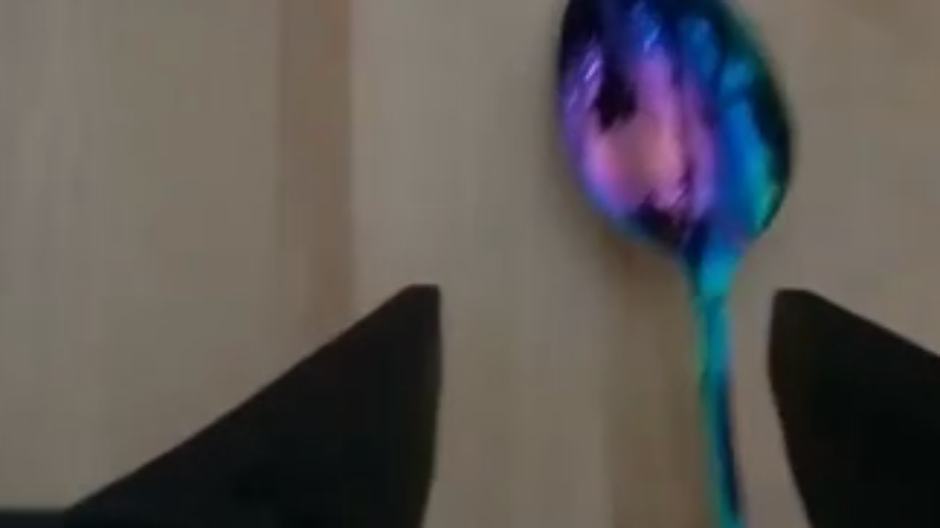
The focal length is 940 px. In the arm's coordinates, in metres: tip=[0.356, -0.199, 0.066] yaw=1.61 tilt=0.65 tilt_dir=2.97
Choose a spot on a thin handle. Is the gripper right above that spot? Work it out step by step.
Thin handle: at (718, 485)
Going straight down, the gripper lands at: (530, 382)
Offset right in the picture ≈ 0.035 m
Offset up in the picture ≈ -0.018 m
Picture right, in the arm's axes = (cos(yaw), sin(yaw)) = (cos(1.61), sin(1.61)) = (-0.039, 0.999)
Picture up, in the arm's axes = (-sin(yaw), cos(yaw)) = (-0.999, -0.039)
Move = offset right * picture right + offset up * picture up = 0.035 * (-0.039, 0.999) + (-0.018) * (-0.999, -0.039) = (0.017, 0.036) m
Target = tip + move = (0.356, -0.199) + (0.017, 0.036) = (0.373, -0.163) m
Distance to move = sqrt(0.017^2 + 0.036^2) = 0.040 m
Lined up (within 0.02 m)? 0.040 >= 0.02, so no
